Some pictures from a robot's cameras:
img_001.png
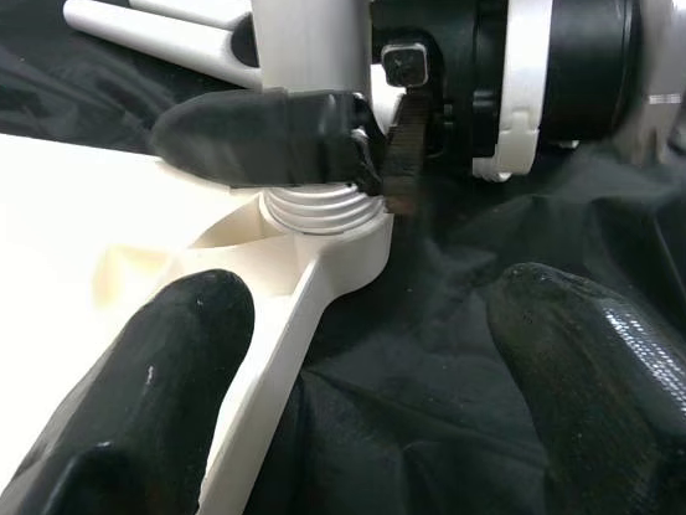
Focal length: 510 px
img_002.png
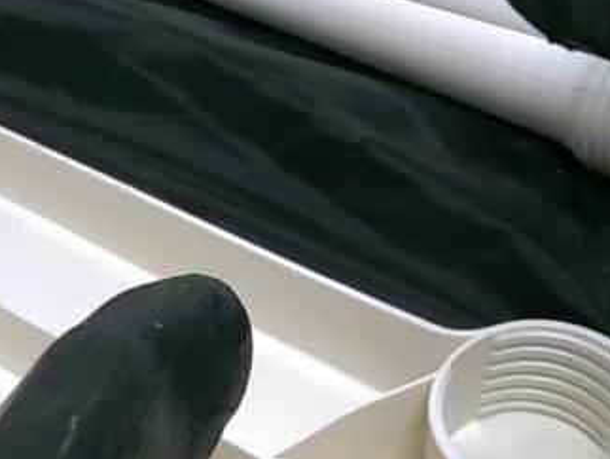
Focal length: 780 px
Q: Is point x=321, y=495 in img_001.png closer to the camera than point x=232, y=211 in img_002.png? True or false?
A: True
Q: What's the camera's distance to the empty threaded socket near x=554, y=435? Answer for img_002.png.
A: Approx. 0.177 m
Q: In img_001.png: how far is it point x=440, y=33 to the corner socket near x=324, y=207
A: Approx. 0.061 m
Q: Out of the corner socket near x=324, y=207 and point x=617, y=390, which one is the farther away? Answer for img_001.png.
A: The corner socket near x=324, y=207
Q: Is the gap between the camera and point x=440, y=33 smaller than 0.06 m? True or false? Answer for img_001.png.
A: False
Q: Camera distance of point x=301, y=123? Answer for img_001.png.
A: Approx. 0.125 m
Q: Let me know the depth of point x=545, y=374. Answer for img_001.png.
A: Approx. 0.078 m
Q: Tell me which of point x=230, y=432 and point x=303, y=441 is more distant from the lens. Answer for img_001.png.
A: Point x=303, y=441
